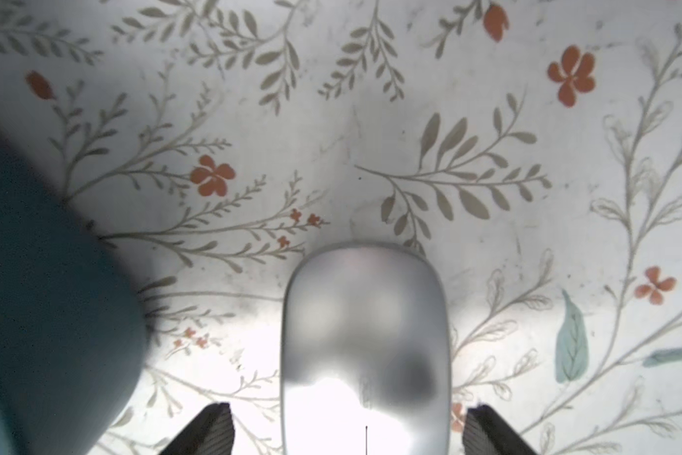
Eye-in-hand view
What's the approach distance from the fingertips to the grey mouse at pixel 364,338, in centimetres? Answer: around 1.7 cm
